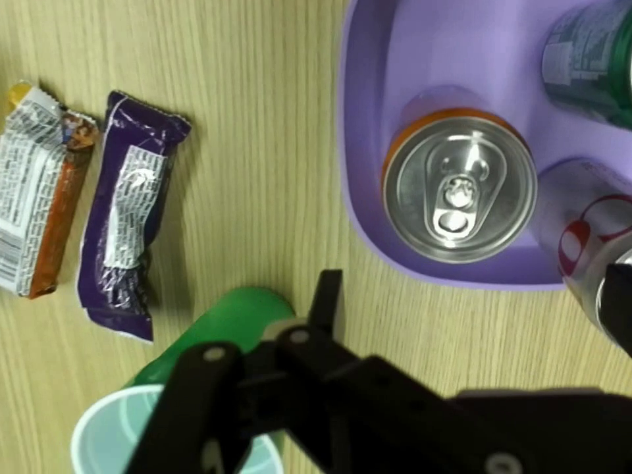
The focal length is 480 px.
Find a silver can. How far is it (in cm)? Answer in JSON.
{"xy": [459, 175], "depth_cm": 18.0}
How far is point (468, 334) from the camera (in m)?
0.317
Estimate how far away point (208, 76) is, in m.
0.263
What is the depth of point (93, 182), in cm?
28.9
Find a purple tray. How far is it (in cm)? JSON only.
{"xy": [421, 45], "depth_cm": 25.2}
